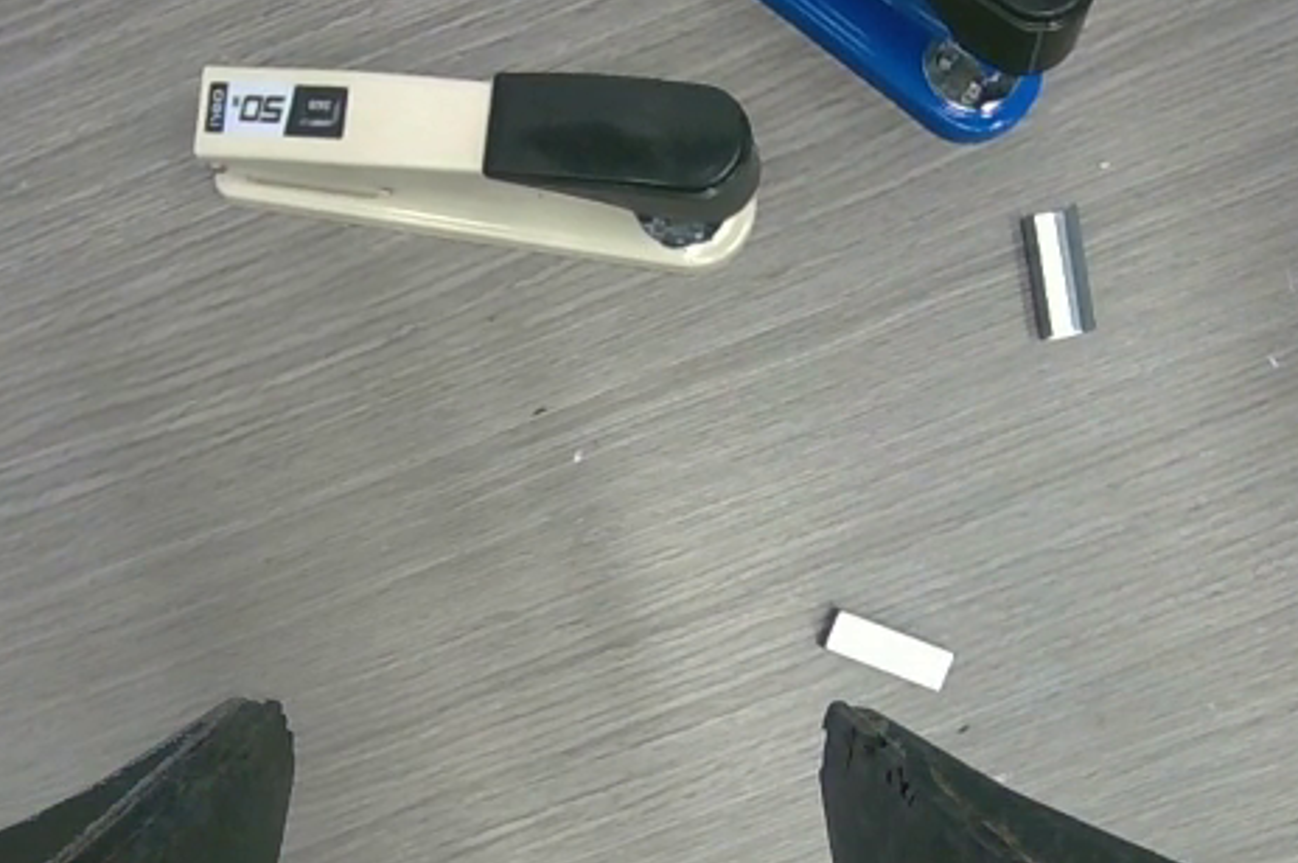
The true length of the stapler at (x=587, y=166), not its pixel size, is 14.4 cm.
